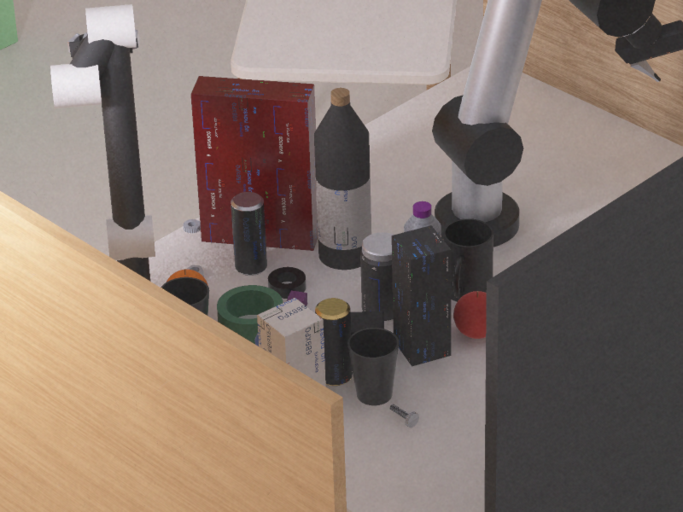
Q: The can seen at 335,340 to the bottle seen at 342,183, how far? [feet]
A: I'd say 1 ft.
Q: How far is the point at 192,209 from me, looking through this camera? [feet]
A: The camera is 17 ft from the point at 192,209.
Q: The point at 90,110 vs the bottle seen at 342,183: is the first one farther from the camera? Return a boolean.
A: True
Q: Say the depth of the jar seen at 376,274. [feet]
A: About 12 ft from the camera.
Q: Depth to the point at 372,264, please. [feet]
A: Around 12 ft.
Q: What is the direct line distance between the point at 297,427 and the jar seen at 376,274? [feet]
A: Just about 3 ft.
